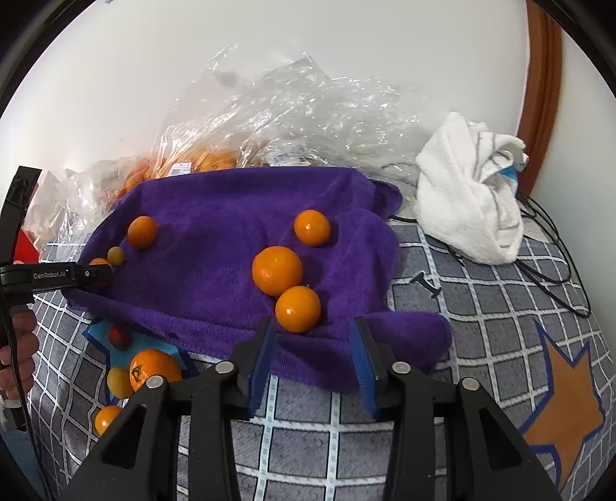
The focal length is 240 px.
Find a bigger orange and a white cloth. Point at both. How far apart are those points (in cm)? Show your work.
Bigger orange: pixel (277, 270), depth ~ 17.3 cm
White cloth: pixel (467, 192), depth ~ 17.5 cm
Difference in the image plane ~ 17.9 cm
Depth difference = 17.5 - 17.3 = 0.2 cm
Distance = sqrt(difference in the image plane**2 + depth difference**2) = sqrt(17.9**2 + 0.2**2) = 17.9 cm
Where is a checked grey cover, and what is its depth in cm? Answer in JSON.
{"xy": [480, 308], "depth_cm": 16.8}
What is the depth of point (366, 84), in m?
0.243
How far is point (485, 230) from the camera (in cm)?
16.8
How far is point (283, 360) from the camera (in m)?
0.137
